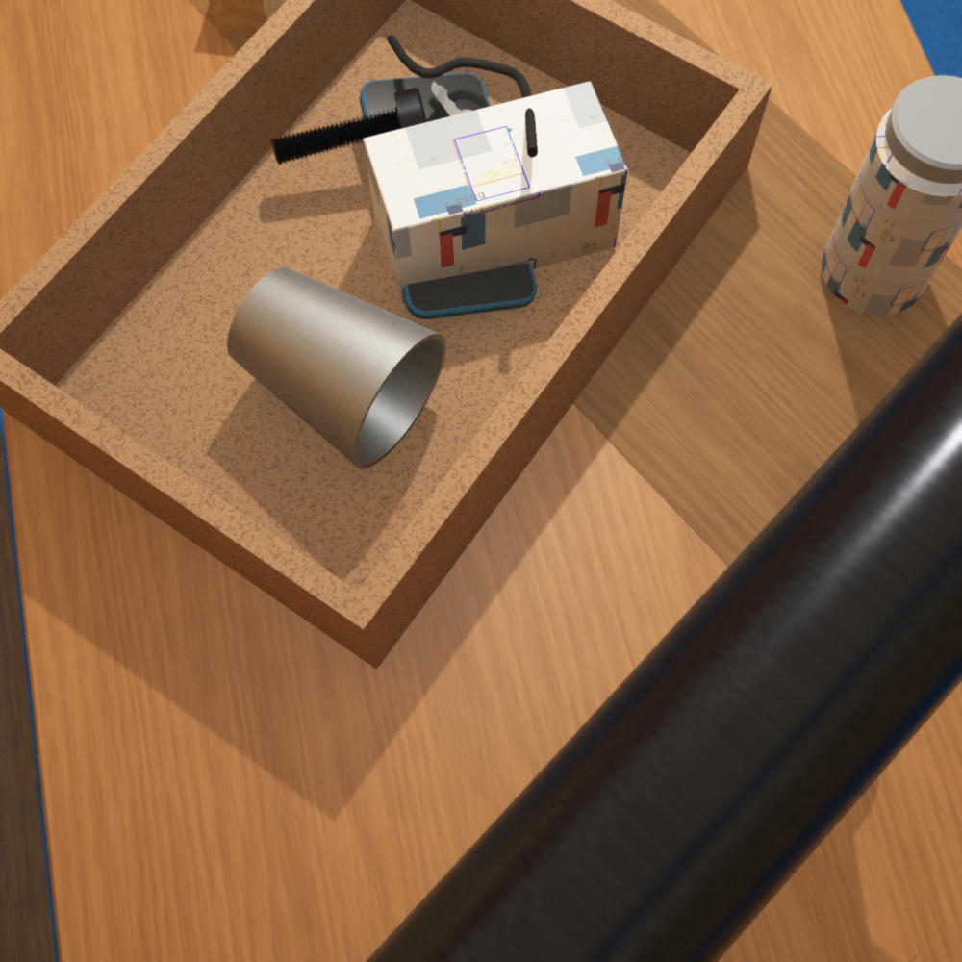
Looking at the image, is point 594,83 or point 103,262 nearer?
point 103,262

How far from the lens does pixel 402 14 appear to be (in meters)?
0.83

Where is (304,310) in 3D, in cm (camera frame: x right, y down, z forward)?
(-9.0, -8.7, 66.1)

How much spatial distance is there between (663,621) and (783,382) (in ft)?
0.52

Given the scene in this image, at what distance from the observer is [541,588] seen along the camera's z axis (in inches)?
26.93

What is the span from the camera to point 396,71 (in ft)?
2.66

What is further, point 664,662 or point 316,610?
point 316,610

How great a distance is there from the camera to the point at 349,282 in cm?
75.3

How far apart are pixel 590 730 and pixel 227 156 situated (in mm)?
567

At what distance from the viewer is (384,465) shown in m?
0.71

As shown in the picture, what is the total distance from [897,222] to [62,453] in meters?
0.46

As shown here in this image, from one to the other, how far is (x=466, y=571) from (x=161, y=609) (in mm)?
162

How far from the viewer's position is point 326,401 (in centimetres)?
65.1

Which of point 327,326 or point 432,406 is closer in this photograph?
point 327,326

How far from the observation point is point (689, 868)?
248 millimetres

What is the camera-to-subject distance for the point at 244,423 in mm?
719

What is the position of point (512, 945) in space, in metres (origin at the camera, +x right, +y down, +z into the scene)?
(0.006, 0.088, 0.245)
